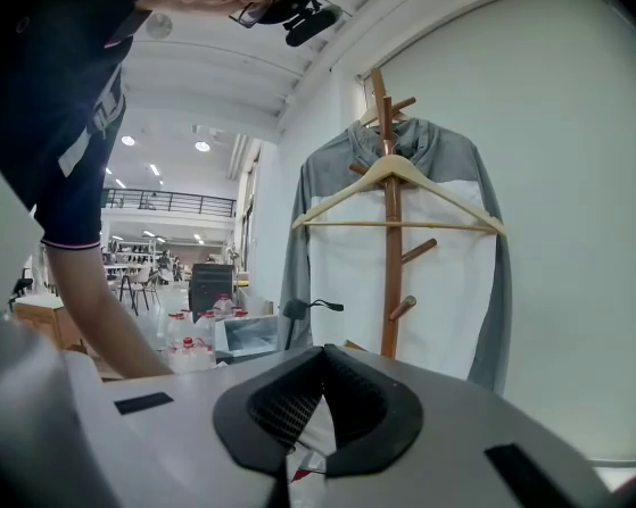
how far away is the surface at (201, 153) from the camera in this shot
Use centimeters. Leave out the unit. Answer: 461
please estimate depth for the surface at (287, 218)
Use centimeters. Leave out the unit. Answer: 148
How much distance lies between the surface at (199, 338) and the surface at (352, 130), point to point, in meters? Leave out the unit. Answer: 1.48
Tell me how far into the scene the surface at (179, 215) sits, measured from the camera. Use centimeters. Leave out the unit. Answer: 542
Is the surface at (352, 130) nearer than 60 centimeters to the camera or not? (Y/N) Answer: Y.
